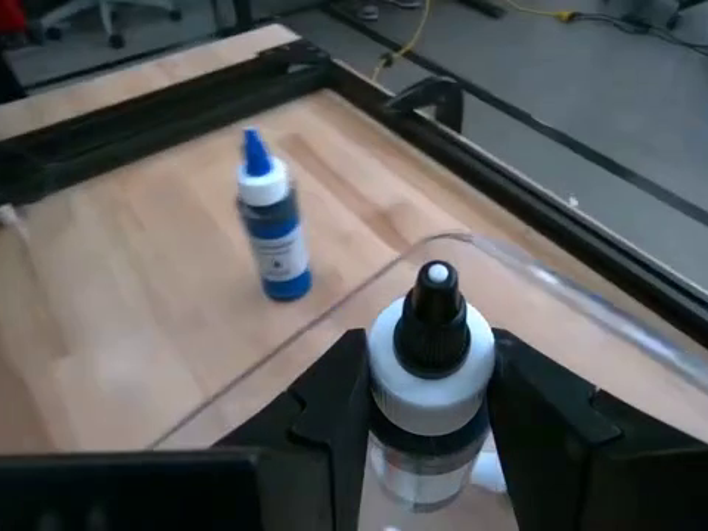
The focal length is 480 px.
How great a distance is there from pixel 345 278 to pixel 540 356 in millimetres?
247

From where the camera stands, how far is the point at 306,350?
0.29 meters

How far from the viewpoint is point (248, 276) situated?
0.34 meters

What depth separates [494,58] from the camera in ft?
7.97

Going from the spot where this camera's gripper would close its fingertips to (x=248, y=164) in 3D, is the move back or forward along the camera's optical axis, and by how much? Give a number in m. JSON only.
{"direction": "forward", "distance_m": 0.147}

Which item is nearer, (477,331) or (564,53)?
(477,331)

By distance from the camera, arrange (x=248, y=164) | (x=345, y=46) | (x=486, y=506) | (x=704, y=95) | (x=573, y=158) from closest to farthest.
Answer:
(x=486, y=506)
(x=248, y=164)
(x=573, y=158)
(x=704, y=95)
(x=345, y=46)

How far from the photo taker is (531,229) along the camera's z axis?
35.0cm

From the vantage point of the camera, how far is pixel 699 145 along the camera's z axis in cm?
183.4

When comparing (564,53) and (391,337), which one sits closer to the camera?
(391,337)

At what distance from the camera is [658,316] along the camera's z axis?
29.1cm

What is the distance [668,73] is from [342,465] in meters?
2.84

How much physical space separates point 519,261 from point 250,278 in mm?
189

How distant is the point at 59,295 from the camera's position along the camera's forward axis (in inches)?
13.22

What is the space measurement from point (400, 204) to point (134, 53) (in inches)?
110.02

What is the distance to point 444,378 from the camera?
91mm

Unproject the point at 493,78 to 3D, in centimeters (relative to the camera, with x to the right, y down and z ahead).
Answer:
(68.0, -90.8, 227.7)

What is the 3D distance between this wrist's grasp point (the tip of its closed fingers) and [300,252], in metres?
0.20

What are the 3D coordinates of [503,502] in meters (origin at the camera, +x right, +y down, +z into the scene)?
(0.073, 0.115, 0.226)

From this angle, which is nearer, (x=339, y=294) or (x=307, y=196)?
(x=339, y=294)

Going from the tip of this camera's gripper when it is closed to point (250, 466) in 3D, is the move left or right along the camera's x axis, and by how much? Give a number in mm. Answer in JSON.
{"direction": "left", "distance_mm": 25}

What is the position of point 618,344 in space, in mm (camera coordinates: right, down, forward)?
(162, 48, 280)

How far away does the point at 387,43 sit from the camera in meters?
2.60

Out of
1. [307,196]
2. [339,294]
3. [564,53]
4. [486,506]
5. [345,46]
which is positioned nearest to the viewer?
[486,506]

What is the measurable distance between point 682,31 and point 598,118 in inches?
40.73

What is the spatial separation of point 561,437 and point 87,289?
0.35 metres

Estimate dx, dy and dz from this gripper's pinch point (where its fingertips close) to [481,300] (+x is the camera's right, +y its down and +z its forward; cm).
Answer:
(6.6, 0.4, 20.1)
